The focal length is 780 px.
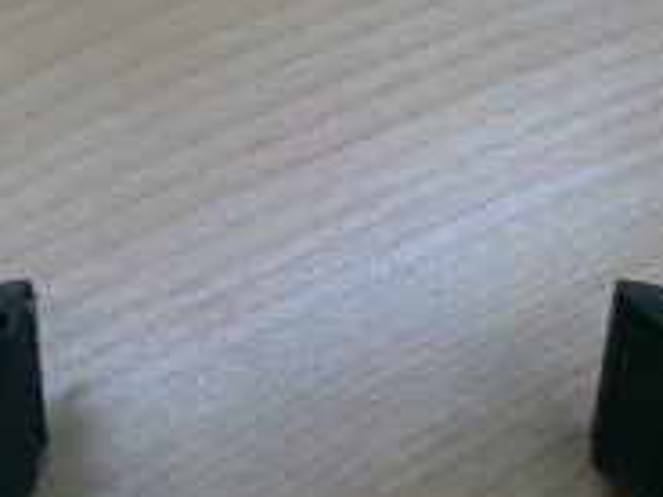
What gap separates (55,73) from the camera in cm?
13.3

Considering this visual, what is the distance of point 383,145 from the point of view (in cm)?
13.1

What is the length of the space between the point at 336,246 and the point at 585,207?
4.0 cm

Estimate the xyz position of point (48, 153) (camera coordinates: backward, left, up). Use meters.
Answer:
(-0.124, 0.046, 0.016)

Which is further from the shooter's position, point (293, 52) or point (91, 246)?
point (293, 52)

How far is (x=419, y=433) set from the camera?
0.105 metres

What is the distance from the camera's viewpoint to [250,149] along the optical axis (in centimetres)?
12.8

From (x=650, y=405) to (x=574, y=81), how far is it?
0.073 metres

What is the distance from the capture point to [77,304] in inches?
4.35

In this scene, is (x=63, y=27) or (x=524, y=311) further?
(x=63, y=27)

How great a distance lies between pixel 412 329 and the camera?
11.3cm

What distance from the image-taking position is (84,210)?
4.68 inches

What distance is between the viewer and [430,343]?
0.113 meters

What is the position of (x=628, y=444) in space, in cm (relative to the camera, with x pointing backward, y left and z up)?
(-9.1, -3.3, -2.2)

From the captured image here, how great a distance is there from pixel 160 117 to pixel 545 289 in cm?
6.7

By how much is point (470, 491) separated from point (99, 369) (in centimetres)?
5.2

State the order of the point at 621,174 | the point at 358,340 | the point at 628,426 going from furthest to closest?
the point at 621,174 > the point at 358,340 > the point at 628,426

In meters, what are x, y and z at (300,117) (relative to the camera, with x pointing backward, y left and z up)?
(-0.132, 0.006, 0.022)

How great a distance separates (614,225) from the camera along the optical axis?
0.127 meters

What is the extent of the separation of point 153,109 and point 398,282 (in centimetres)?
5.1

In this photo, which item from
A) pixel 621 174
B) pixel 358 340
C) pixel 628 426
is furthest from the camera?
pixel 621 174

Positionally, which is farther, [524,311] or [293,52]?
[293,52]

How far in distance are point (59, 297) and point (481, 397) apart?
61 mm
